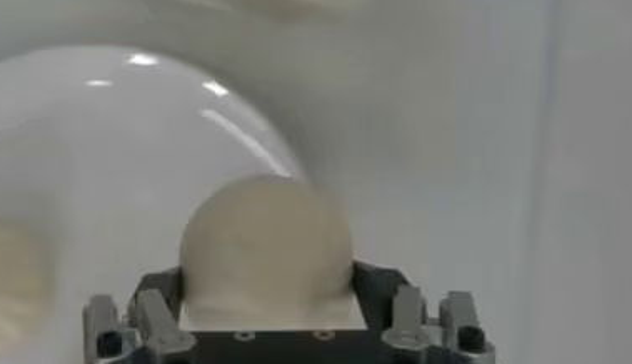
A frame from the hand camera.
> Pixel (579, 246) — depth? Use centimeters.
The depth is 53.1 cm.
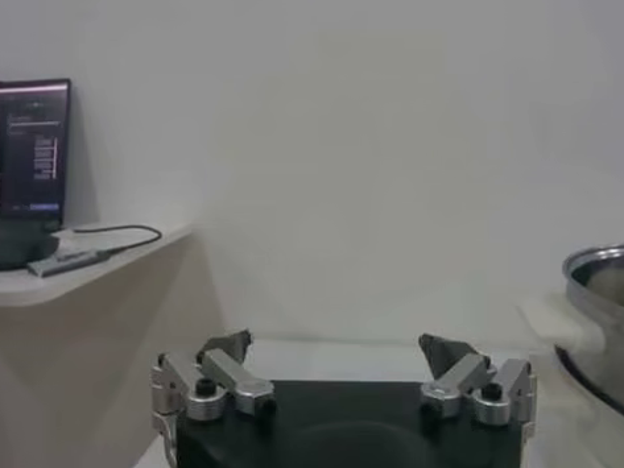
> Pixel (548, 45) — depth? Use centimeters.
The depth is 60.9 cm.
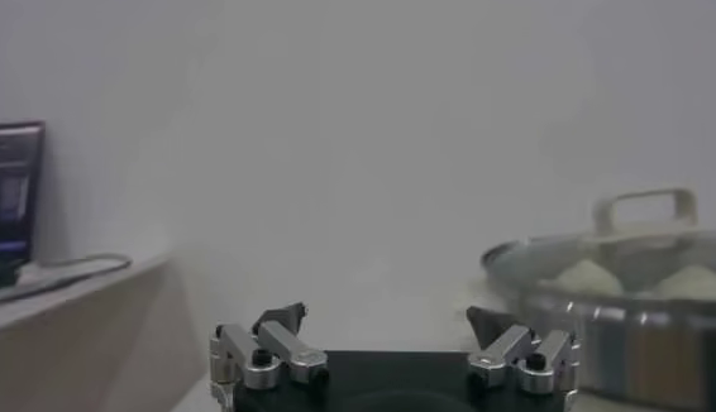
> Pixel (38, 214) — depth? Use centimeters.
The depth is 77.5 cm.
